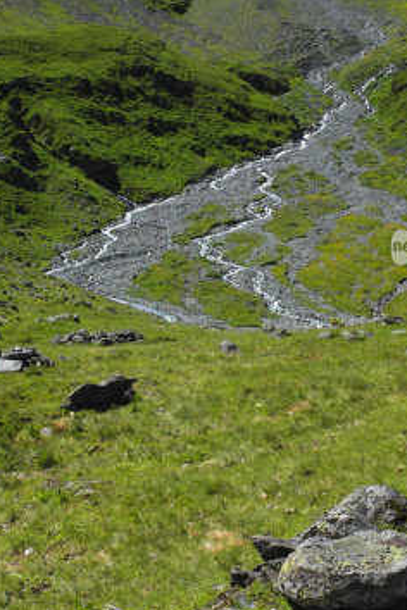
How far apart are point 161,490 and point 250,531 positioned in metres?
4.05

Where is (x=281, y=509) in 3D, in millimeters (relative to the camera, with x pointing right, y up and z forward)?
(2067, -5336, 17306)

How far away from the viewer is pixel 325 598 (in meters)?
10.9

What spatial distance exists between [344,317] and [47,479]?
57890 mm

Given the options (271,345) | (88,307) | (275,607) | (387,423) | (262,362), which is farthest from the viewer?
(88,307)

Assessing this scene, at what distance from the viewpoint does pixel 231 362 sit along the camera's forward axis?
112ft

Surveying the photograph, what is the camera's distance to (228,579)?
1370 centimetres

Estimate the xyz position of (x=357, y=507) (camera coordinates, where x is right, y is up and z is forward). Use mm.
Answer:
(3249, -4231, 13838)

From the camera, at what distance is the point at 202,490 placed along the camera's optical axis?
19.2 metres

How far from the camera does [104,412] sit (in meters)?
26.8

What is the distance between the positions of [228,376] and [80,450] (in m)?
9.60

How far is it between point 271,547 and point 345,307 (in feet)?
224

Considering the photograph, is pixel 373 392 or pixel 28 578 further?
pixel 373 392

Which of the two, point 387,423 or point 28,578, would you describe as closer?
point 28,578

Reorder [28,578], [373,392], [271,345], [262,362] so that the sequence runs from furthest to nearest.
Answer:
[271,345] > [262,362] > [373,392] > [28,578]

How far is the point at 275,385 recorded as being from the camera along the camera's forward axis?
28.3m

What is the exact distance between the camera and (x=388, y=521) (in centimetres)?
1353

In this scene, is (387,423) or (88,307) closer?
(387,423)

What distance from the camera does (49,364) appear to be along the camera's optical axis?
112 feet

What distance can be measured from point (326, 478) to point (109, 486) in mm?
6729

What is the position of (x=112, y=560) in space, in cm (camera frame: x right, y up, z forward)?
(-217, -610, 1590)

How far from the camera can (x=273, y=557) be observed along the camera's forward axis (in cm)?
1353

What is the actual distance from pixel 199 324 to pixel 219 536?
52.4m
